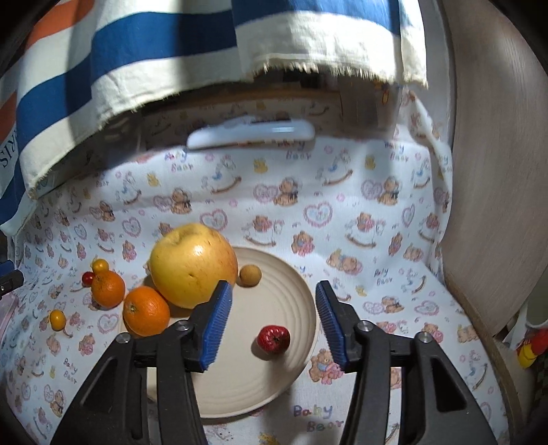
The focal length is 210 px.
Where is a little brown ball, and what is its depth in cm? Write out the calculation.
Pixel: (250, 276)
Edge pixels: (246, 287), (253, 264)
Apparent span = √((253 - 246)² + (287 - 264)²) = 24 px
True span ≈ 2.6 cm
Depth = focal length · true span / apparent span = 210 · 2.6 / 24 = 22.8 cm
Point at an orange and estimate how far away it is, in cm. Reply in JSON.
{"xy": [146, 310], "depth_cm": 15.1}
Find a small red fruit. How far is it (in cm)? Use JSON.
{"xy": [273, 338], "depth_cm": 15.1}
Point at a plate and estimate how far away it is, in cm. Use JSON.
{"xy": [240, 383], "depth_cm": 13.5}
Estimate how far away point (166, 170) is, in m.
0.217
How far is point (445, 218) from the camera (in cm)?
21.5
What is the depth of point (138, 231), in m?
0.261
